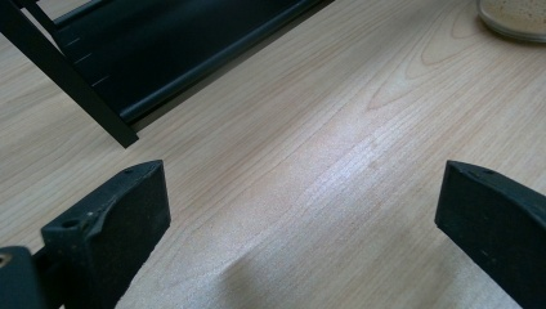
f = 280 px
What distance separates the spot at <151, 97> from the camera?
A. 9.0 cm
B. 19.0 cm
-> B. 19.0 cm
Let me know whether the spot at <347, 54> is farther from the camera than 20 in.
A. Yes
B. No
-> B. No
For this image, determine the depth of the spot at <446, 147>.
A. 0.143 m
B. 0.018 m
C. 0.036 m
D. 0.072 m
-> A. 0.143 m
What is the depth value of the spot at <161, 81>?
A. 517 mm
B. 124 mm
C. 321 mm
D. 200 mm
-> D. 200 mm
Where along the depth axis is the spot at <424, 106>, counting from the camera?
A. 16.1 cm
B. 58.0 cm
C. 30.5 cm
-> A. 16.1 cm
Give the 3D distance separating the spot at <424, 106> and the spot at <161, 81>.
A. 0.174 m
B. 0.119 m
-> A. 0.174 m
